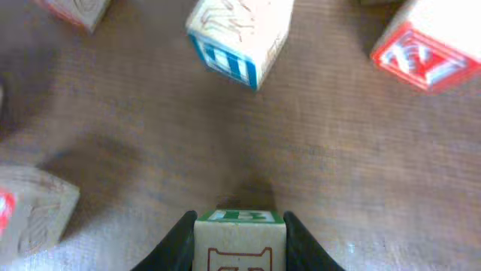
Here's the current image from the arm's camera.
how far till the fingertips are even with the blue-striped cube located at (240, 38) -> The forward distance from the fingertips along the gripper's pointing direction to the blue-striped cube located at (240, 38) is 20 mm.
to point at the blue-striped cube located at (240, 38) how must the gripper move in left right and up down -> You point straight at the blue-striped cube located at (240, 38) after moving 1 mm to the right and 66 mm up.
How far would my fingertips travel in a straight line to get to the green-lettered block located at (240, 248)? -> Distance from the fingertips to the green-lettered block located at (240, 248): 19 mm.
